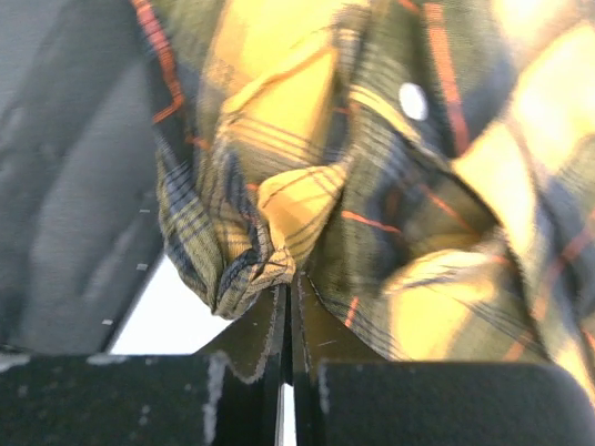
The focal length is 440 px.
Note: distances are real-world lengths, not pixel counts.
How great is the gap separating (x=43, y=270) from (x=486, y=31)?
0.571ft

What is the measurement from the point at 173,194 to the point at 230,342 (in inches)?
2.88

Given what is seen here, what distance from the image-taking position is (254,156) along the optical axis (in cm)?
15.0

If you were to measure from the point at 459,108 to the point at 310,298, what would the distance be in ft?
0.290

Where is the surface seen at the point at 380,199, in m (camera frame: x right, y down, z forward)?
(0.030, -0.009, 0.160)

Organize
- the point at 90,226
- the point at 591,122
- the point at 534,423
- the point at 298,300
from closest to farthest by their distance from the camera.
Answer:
the point at 534,423 → the point at 298,300 → the point at 90,226 → the point at 591,122

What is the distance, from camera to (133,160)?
0.486 feet

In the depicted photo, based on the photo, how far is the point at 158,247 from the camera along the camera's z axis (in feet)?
0.512

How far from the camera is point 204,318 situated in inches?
6.58

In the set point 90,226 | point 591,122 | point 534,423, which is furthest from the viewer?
point 591,122

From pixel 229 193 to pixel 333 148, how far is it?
0.133 ft

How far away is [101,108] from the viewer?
0.467 feet

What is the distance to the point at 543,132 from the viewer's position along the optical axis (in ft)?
0.592

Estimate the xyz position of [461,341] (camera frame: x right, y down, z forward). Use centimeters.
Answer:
(7.5, 5.4, 19.8)

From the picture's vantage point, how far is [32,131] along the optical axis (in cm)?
13.6

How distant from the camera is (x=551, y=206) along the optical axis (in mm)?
186

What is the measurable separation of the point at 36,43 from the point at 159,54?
3.7cm

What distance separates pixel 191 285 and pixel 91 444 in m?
0.117

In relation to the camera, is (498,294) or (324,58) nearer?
(324,58)

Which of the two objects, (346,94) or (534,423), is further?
(346,94)

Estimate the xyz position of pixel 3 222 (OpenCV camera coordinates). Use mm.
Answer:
(-94, 0, 137)

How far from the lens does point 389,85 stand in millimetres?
151

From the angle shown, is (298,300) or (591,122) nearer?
(298,300)
